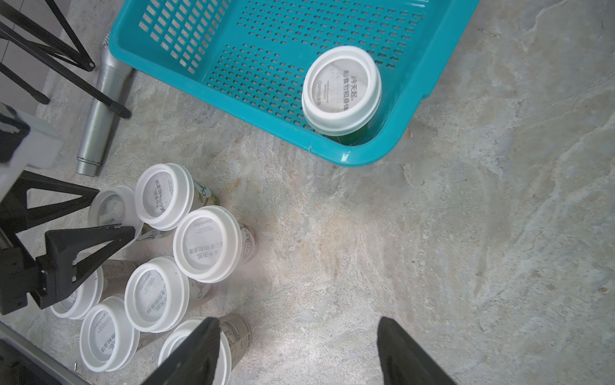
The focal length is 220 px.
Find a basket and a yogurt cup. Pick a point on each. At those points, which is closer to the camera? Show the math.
Basket: at (235, 51), depth ≈ 33.7 cm
Yogurt cup: at (169, 194), depth ≈ 23.8 cm
Depths: 23.8 < 33.7
Closer: yogurt cup
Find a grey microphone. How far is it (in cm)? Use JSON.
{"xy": [116, 71], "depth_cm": 38.4}
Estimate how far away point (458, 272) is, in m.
0.210
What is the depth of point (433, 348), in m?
0.207
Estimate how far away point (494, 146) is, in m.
0.217
